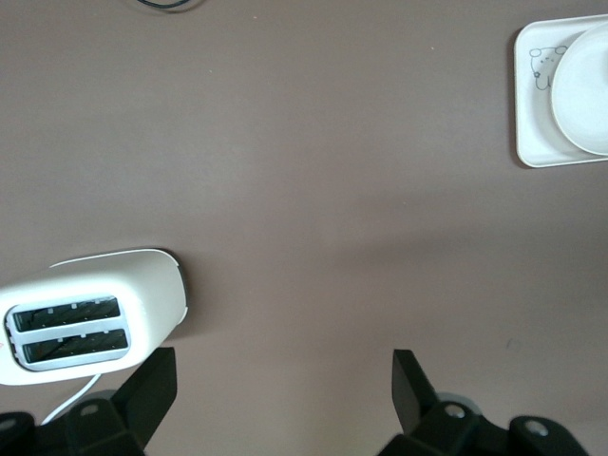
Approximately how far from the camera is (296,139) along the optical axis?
0.581 m

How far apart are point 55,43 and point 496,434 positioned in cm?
70.4

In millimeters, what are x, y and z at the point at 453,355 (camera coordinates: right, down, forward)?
(258, 218, 645)

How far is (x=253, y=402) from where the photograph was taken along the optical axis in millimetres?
643

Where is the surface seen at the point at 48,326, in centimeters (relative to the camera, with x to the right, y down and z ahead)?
(-33.2, 12.1, 46.9)

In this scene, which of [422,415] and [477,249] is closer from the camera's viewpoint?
[422,415]

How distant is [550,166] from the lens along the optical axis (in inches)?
23.75

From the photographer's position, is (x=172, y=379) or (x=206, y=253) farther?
(x=206, y=253)

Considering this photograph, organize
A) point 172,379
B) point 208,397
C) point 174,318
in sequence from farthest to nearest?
point 208,397 → point 174,318 → point 172,379

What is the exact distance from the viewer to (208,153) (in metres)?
0.579

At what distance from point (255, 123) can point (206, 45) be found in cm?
13.5

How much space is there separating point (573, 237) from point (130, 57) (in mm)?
774

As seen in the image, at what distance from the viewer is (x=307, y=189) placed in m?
0.593

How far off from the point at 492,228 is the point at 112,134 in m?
0.632

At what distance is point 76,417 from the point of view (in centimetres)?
10.2

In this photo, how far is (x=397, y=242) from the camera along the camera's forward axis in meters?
0.612

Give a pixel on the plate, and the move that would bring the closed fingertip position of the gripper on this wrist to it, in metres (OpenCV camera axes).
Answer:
[584, 90], offset (0.451, -0.287, 0.415)

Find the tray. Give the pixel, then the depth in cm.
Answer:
[532, 105], 58.3 cm

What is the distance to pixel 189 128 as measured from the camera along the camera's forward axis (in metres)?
0.572
